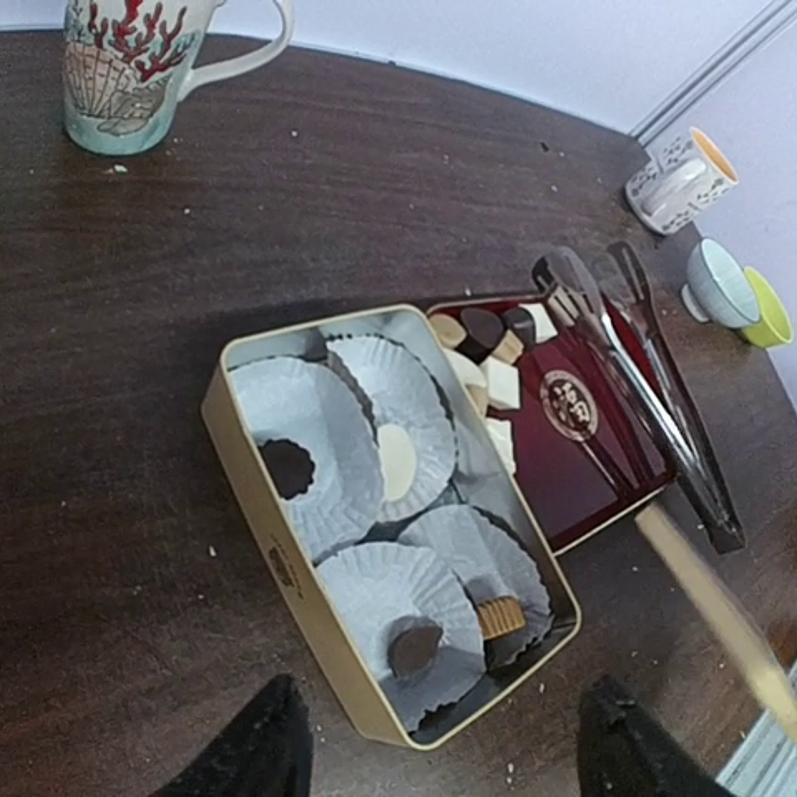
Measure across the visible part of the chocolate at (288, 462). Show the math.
Physical size ≈ 2.6 cm
Edges: (279, 440), (301, 492)
Apparent size = sqrt((301 - 279)^2 + (492 - 440)^2) = 56 px
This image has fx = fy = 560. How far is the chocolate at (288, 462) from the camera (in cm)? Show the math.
Distance = focal length * physical size / apparent size = 560 * 2.6 / 56 = 26.0 cm
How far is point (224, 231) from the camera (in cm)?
30.6
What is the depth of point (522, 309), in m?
0.373
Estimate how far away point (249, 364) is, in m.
0.253
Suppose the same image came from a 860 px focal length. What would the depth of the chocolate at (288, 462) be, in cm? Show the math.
Distance = focal length * physical size / apparent size = 860 * 2.6 / 56 = 39.9 cm
